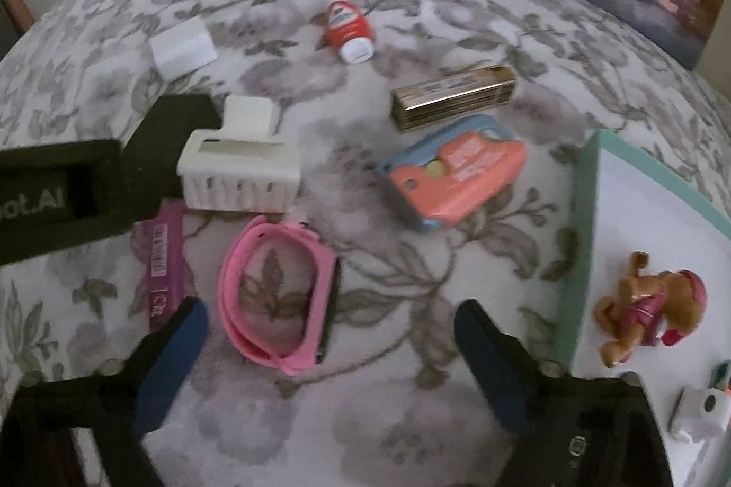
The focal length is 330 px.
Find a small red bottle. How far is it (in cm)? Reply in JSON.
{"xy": [349, 27], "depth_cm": 18.4}
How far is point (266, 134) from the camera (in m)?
0.151
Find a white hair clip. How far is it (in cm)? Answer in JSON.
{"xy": [237, 173], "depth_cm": 12.7}
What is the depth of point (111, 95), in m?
0.208
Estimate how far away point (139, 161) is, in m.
0.139
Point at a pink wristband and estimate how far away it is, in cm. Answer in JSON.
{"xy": [280, 295], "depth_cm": 14.0}
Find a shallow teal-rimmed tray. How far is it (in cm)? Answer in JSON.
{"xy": [581, 248], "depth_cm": 11.8}
